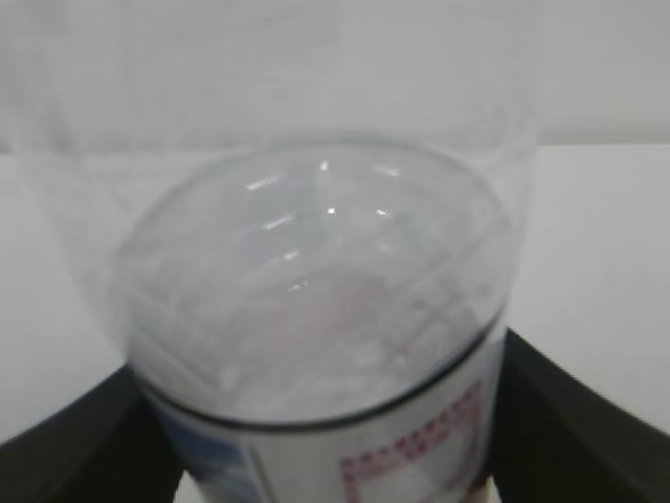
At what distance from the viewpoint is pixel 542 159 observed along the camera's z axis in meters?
0.315

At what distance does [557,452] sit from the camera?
78 millimetres

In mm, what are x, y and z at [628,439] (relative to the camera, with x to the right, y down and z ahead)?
(40, 28, 71)

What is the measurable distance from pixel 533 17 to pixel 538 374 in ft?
0.859

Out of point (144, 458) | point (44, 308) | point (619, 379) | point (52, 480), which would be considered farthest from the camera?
point (44, 308)

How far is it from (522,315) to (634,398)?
0.166 ft

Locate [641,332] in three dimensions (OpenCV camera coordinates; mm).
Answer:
(122, 40, 208)

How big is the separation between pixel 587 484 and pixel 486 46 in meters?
0.282

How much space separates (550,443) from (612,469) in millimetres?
15

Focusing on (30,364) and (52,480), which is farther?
(30,364)

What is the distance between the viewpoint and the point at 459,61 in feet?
1.031

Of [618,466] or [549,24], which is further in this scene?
[549,24]

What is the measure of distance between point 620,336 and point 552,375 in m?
0.145

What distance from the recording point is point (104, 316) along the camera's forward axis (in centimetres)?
25.0

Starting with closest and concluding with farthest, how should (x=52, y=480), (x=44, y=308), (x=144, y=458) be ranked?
(x=52, y=480), (x=144, y=458), (x=44, y=308)

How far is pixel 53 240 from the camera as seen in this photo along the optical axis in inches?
12.06

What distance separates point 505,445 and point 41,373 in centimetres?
21.0

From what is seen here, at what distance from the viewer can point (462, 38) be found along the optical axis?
0.306 meters

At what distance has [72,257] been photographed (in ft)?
0.952

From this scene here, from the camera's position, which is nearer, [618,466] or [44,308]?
[618,466]

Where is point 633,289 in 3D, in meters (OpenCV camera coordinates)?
(0.129, 0.025, 0.226)

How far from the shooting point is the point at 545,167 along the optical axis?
30.8 centimetres

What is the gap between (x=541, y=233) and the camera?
0.858 feet
